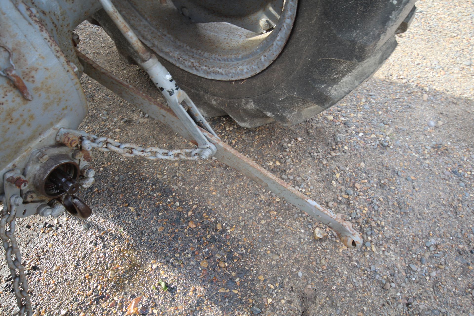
Estimate the distance that separates the spot at (325,127) and the metal rod at (224,153). Reply in plain English.
14.7 inches or so.
Give the depth of the metal rod at (224,153) relative to the camera. Reply in plain English.
That's 38.6 inches.
How far into the scene is the spot at (325,127), counting from the camera? Reply in plain English.
48.7 inches.
depth from camera for the spot at (407,227)
Reply in plain English.
Somewhere near 41.3 inches.
Roughly how far is the spot at (360,215) from the spot at (407,227) in the actual scene? Reply in plain English.
Roughly 4.2 inches.
Looking at this photo, what's the depth of the spot at (333,161)? Reply in plain English.
45.9 inches, roughly.
Depth to the spot at (360,215), please. Reply in plain English.
It's about 42.1 inches away.
